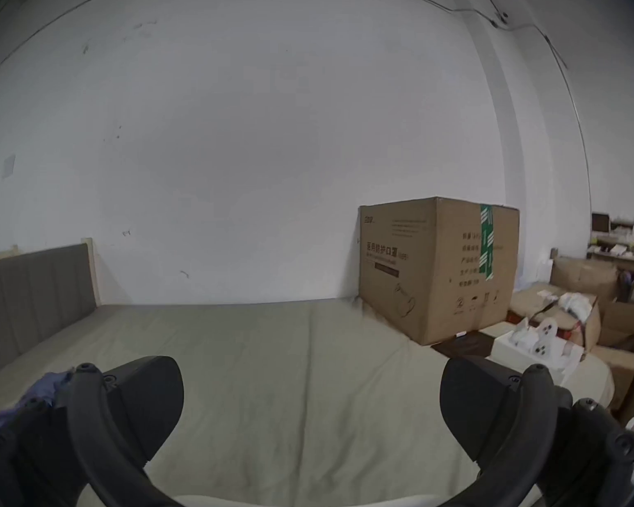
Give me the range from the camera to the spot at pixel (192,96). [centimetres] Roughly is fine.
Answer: 93 centimetres
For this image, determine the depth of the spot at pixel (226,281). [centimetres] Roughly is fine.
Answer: 111 centimetres
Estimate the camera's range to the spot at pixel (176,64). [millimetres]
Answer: 868 millimetres
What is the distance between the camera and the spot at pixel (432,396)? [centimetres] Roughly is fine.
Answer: 45 centimetres
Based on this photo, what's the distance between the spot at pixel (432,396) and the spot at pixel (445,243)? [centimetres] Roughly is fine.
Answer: 45 centimetres
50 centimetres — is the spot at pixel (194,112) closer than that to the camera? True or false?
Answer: False
